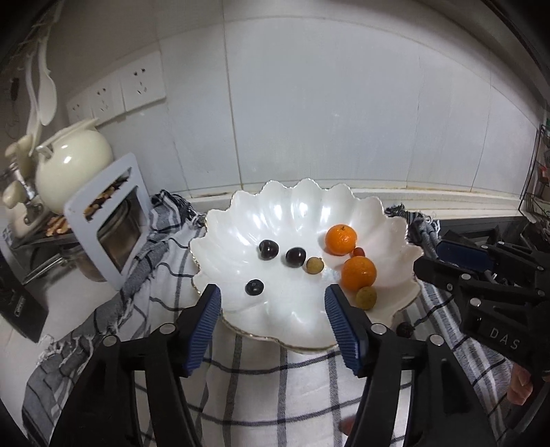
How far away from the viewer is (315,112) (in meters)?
0.295

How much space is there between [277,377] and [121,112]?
46.2 cm

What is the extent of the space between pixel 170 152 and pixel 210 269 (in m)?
0.236

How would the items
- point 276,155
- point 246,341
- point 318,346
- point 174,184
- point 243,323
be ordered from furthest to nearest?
point 174,184, point 276,155, point 246,341, point 243,323, point 318,346

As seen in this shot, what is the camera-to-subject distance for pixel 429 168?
1.141 ft

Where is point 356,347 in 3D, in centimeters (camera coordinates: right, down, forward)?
(3.3, 4.4, 6.9)

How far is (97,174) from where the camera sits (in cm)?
22.8

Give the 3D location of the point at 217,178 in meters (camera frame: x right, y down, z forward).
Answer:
(-0.101, -0.101, 0.368)

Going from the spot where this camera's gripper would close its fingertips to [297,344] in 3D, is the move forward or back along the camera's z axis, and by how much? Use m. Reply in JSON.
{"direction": "forward", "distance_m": 0.020}

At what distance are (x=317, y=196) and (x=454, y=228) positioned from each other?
31.2 centimetres

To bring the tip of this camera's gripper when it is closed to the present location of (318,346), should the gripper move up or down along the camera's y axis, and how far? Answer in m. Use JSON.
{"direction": "down", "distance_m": 0.052}

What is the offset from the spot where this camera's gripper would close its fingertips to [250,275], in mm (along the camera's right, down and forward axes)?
(-29, 21, 144)

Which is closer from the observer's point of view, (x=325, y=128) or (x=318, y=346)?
(x=318, y=346)

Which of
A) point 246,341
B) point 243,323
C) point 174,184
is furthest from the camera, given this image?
point 174,184

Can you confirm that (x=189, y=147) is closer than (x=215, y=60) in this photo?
No

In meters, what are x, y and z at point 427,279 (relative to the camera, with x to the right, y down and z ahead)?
(0.110, 0.032, 0.118)

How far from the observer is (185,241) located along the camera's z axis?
0.348 meters

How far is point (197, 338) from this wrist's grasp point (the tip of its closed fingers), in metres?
0.062

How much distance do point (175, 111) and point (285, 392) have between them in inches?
16.37

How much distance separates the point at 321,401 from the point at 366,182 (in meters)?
0.371

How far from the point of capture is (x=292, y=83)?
0.265 m

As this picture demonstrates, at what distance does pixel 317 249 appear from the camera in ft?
1.017

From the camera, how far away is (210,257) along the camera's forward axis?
9.94 inches

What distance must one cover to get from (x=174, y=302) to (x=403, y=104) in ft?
1.605

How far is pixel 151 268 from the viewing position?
0.285m

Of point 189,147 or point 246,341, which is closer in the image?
point 246,341

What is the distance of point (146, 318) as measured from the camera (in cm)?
22.6
